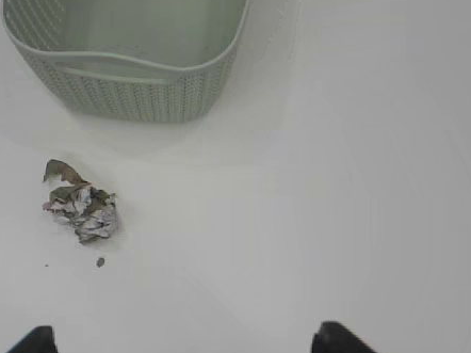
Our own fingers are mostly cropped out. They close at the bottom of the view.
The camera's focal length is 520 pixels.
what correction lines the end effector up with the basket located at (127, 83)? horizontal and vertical 3.0 centimetres left; 2.1 centimetres up
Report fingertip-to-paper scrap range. approx. 25.4 centimetres
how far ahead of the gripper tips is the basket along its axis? approx. 23.5 centimetres
